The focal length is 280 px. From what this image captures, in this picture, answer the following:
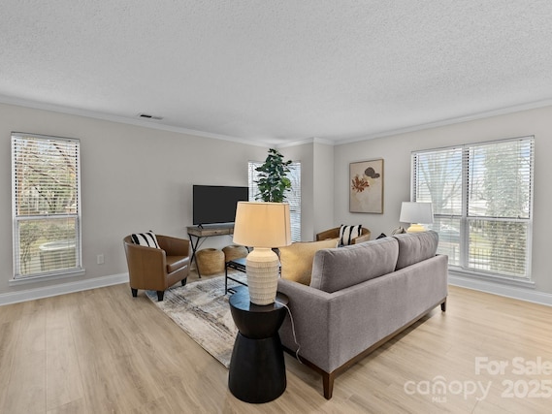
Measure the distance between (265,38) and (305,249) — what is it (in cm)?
163

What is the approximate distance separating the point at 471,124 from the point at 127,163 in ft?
16.4

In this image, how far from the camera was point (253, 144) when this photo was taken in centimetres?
573

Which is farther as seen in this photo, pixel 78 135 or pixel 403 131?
pixel 403 131

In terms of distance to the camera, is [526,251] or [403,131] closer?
[526,251]

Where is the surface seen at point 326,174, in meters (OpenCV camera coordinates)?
(1.01, -0.67, 5.77)

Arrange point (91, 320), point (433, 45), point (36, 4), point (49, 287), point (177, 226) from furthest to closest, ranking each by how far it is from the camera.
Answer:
point (177, 226), point (49, 287), point (91, 320), point (433, 45), point (36, 4)

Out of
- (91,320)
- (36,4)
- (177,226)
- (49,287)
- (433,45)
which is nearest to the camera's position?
(36,4)

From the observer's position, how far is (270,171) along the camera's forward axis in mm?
5402

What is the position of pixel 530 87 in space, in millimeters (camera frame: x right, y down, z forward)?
(2687, -1264, 3098)

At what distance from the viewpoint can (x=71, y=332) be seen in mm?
2609

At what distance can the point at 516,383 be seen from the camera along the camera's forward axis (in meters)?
2.05

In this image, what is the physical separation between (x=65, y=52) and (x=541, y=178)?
519 cm

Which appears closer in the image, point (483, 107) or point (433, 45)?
point (433, 45)

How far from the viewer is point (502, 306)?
3.43m

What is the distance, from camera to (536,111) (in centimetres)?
359

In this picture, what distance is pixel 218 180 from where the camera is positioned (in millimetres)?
5198

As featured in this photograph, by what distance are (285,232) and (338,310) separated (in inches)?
24.1

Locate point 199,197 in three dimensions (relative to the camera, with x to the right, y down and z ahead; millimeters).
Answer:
(-1307, -164, 4727)

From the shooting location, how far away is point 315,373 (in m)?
2.09

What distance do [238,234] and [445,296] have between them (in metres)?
2.67

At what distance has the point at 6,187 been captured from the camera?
10.6 feet

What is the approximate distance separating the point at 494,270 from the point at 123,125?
559 centimetres
